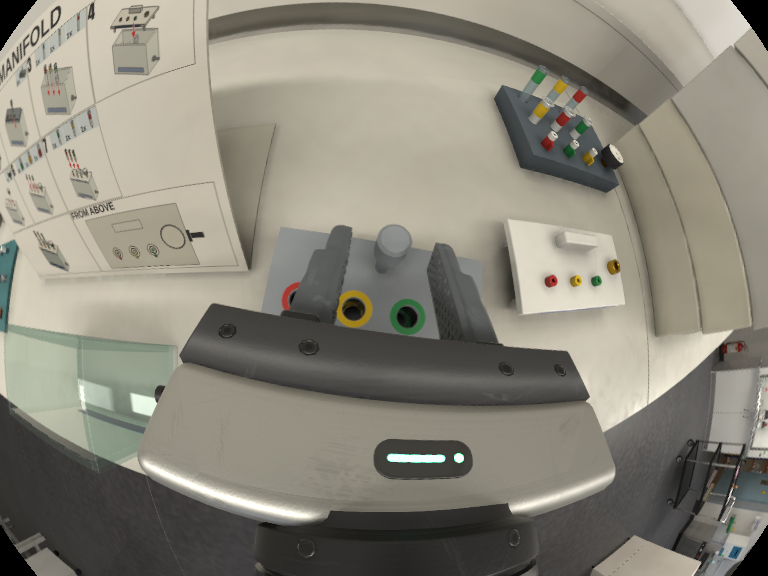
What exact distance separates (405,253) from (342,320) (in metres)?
0.072

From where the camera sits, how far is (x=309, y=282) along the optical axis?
98mm

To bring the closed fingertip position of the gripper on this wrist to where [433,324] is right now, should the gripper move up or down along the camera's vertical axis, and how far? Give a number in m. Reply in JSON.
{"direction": "down", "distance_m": 0.049}

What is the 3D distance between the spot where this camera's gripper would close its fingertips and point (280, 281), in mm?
91

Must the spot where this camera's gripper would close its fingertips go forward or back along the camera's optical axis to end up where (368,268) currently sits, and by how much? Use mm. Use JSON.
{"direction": "forward", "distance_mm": 51}

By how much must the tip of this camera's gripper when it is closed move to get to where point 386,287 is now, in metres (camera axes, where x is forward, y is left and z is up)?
(0.050, 0.002, -0.021)

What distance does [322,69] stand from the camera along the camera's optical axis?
0.310 m

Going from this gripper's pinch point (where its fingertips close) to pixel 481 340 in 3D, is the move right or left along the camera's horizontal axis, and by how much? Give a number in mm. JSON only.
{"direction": "right", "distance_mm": 30}

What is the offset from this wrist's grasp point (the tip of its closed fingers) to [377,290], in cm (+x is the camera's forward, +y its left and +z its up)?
(4.8, 0.9, -2.3)

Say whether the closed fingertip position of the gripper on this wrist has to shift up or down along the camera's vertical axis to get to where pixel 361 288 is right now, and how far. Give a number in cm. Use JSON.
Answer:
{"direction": "down", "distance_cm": 2.2}

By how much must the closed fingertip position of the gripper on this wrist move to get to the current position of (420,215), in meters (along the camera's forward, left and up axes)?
(0.124, -0.034, 0.054)

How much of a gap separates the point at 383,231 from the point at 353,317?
110 mm

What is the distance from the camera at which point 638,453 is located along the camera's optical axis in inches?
47.20

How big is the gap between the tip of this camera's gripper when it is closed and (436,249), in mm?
25

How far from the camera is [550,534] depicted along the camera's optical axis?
3.279ft

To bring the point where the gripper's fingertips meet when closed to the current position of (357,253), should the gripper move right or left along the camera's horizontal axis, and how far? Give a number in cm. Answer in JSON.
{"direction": "left", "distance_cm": 2.4}

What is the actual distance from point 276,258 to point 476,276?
159 millimetres

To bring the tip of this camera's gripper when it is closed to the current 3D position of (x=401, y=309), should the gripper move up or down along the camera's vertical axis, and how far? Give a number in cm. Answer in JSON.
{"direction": "down", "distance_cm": 4.1}

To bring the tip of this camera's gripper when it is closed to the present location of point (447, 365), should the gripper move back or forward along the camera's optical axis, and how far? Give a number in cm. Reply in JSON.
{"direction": "back", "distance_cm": 8.8}

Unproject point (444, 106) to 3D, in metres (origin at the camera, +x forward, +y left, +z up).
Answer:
(0.321, -0.086, 0.259)
